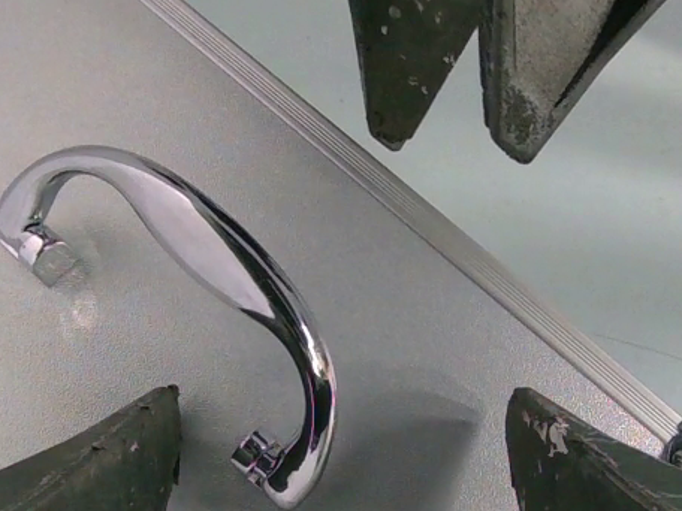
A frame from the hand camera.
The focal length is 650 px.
The curved chrome handle: nearer than 2 centimetres to the end effector's fingertips? Return JSON.

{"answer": false}

